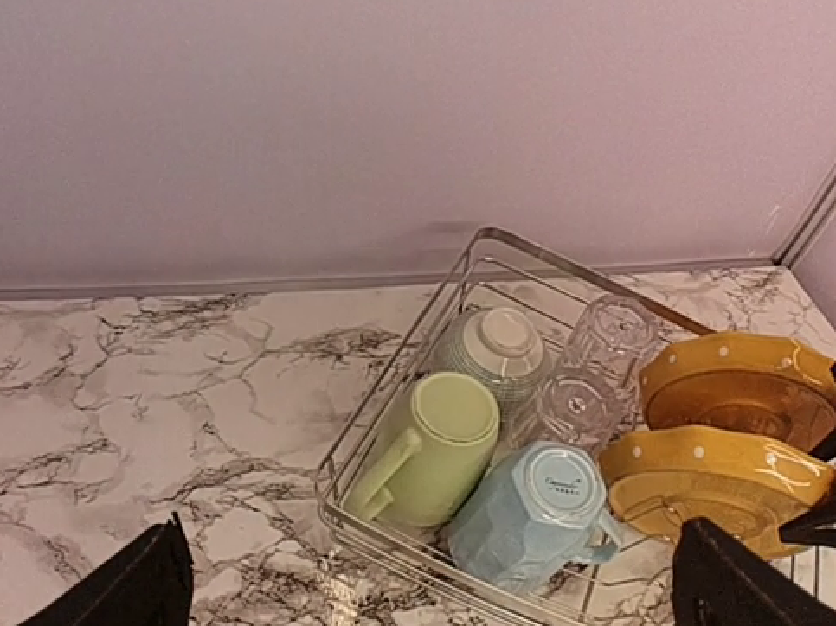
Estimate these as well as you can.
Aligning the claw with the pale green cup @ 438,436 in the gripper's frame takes 1 centimetre right and 15 centimetres down.
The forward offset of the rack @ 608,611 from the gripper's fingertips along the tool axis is 18 centimetres.
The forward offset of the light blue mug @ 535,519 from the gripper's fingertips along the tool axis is 15 centimetres.
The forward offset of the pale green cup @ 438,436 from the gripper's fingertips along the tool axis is 20 centimetres.
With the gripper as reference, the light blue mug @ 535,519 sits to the right.
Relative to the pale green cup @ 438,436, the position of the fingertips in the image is lower.
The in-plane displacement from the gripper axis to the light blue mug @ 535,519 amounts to 6 centimetres right and 17 centimetres down.
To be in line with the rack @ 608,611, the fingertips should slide 14 centimetres right.
